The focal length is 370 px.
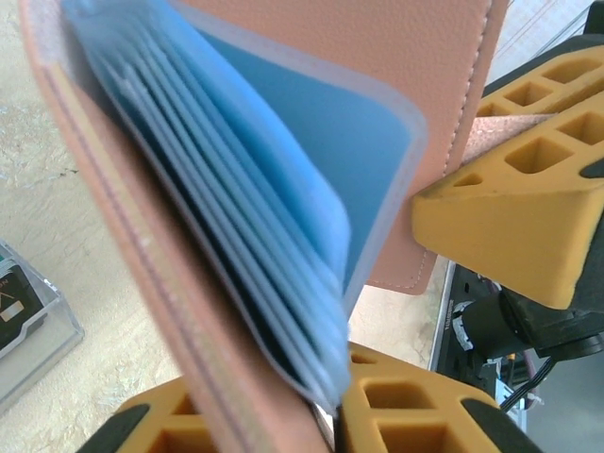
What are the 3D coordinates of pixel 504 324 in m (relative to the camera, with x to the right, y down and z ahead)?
(0.205, 0.099, 0.362)

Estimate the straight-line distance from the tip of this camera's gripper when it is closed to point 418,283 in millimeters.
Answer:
43

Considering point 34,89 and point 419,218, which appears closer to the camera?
point 419,218

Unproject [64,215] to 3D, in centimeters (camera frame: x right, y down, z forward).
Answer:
(-17.9, -0.6, 28.0)

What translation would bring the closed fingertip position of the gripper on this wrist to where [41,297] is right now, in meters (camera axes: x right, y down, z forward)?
(-0.157, 0.010, 0.127)

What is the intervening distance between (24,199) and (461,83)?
309 mm

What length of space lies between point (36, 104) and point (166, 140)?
0.35m

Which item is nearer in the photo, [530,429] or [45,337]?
[45,337]

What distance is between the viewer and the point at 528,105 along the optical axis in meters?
0.10

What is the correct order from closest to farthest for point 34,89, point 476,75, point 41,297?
point 476,75 < point 41,297 < point 34,89

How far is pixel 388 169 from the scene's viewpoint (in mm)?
74

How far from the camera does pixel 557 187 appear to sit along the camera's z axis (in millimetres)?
73

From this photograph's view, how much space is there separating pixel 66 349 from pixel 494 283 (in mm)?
476

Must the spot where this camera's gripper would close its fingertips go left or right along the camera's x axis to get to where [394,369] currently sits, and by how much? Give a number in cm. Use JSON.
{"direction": "right", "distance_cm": 1.9}

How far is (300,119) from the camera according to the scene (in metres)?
0.07

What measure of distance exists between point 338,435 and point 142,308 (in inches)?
9.65

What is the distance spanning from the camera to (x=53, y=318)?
242 mm

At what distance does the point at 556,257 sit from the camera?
0.08 m

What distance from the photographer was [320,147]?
7.0cm

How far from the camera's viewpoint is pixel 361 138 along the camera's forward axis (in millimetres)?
71

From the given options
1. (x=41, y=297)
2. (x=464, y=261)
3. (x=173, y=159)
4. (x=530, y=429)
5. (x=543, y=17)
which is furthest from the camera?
(x=543, y=17)

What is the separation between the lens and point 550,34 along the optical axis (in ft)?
1.56

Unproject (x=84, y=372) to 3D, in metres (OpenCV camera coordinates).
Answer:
(-0.138, 0.096, 0.235)

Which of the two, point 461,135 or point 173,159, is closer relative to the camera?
point 173,159

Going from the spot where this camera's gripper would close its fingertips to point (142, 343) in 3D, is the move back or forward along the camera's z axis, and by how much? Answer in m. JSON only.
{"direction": "forward", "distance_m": 0.166}

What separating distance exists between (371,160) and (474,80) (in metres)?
0.03

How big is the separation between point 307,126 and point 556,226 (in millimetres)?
55
